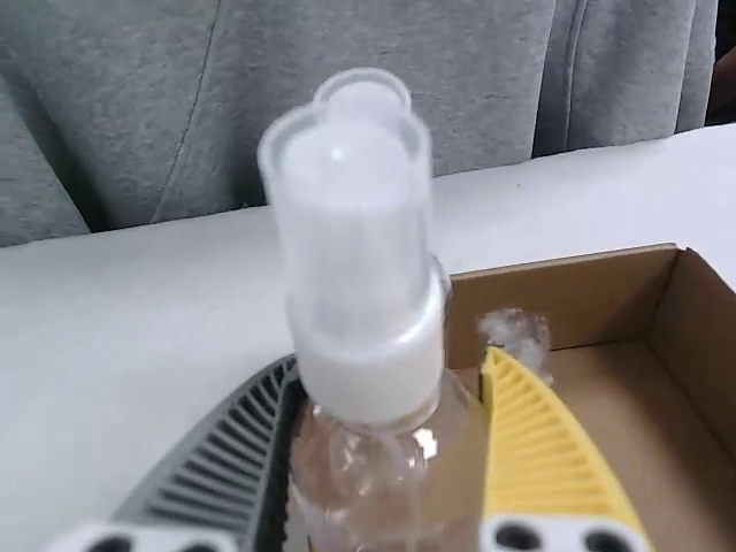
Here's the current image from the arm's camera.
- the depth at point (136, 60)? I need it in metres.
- around 0.297 metres
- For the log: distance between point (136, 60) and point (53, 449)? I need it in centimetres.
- around 21.1 centimetres
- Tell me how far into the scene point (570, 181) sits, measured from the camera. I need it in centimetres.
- around 39.4 centimetres
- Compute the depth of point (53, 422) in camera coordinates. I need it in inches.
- around 9.9 inches
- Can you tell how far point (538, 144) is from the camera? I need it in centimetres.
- around 41.9 centimetres
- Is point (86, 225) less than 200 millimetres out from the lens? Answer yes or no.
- no
